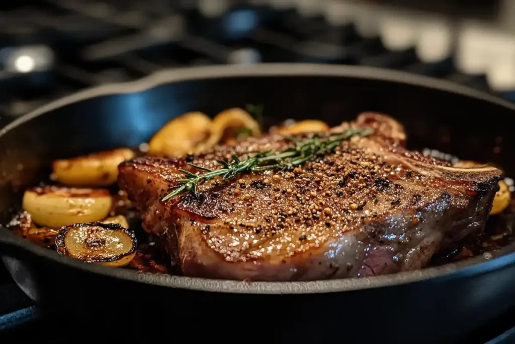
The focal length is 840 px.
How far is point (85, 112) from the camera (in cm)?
51.1
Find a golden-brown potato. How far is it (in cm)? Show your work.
Pixel: (66, 206)
Opposite edges: (22, 206), (111, 203)
Size in pixels = √((111 − 22)² + (206 − 203)²) = 89 px
Actual size ≈ 4.6 cm
Distance from the camera = focal length × actual size / size in pixels = 840 × 4.6 / 89 = 43.4 cm
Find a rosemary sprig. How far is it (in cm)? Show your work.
Pixel: (267, 160)
Opposite edges: (162, 199), (370, 131)
Size in pixels = √((370 − 162)² + (199 − 131)²) = 219 px
Actual size ≈ 11.2 cm
Distance from the camera = focal length × actual size / size in pixels = 840 × 11.2 / 219 = 43.0 cm
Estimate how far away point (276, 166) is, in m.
0.426
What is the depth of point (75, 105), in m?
0.505
